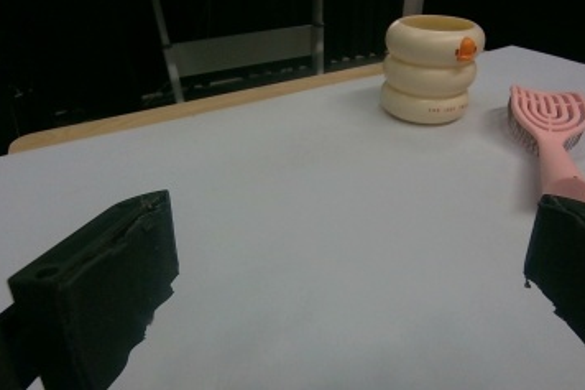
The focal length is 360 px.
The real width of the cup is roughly 0.10m.
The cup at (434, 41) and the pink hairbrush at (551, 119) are 0.14m apart.
